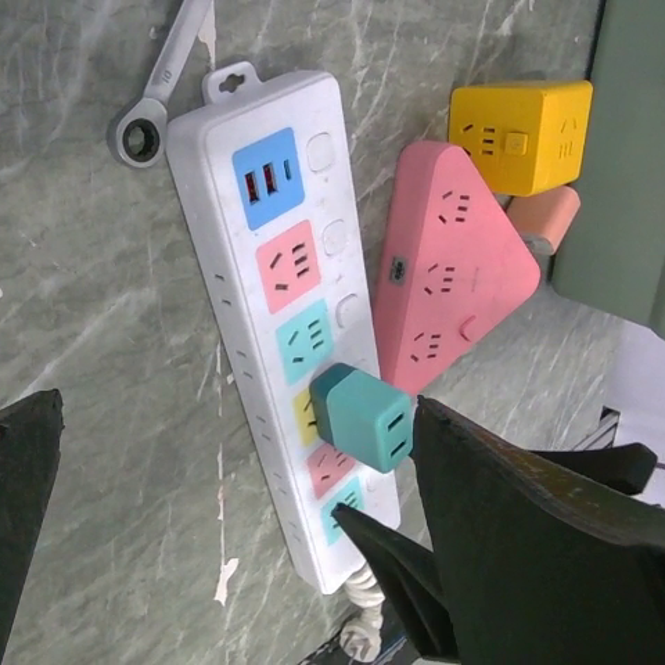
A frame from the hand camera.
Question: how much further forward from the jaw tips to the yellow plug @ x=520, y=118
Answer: approximately 8.8 inches

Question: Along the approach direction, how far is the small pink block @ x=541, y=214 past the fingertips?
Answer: approximately 9.9 inches

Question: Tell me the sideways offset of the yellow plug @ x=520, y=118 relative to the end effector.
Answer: right by 5.8 inches

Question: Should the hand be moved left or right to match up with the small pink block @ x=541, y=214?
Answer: right

